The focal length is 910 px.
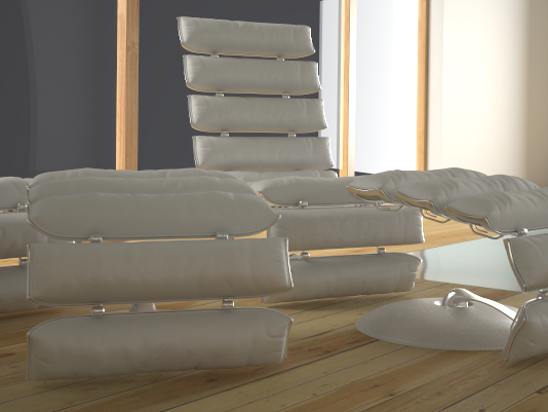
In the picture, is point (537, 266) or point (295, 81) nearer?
point (537, 266)

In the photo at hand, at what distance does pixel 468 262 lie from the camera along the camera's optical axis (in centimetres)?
380

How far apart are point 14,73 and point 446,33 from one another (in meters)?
3.59

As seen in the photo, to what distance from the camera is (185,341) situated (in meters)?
1.98

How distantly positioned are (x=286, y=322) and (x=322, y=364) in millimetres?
173

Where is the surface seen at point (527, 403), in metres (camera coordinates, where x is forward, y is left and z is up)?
(1.85, -0.51, -0.40)

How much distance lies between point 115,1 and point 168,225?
251 centimetres

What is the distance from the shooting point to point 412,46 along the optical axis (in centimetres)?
644

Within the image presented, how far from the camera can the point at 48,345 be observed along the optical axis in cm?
191

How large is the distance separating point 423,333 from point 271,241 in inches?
21.7

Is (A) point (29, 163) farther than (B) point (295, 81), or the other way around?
(A) point (29, 163)

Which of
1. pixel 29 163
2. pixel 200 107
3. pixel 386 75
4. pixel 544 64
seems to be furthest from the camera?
pixel 544 64

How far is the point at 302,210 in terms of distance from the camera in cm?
280

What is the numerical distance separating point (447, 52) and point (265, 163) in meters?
3.56

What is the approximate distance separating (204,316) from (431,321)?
683 millimetres

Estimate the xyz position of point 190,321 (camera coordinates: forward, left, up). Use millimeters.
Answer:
(2002, 180, -247)

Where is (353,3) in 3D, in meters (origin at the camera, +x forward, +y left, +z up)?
(5.80, -0.51, 1.31)

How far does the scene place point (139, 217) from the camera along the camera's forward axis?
2.05 meters

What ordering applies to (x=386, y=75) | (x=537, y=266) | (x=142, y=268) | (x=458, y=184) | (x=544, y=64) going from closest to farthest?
(x=142, y=268)
(x=537, y=266)
(x=458, y=184)
(x=386, y=75)
(x=544, y=64)

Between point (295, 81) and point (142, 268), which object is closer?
point (142, 268)

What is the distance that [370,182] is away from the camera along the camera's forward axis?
2396 millimetres

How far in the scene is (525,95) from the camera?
7.64m

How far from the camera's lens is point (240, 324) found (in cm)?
202
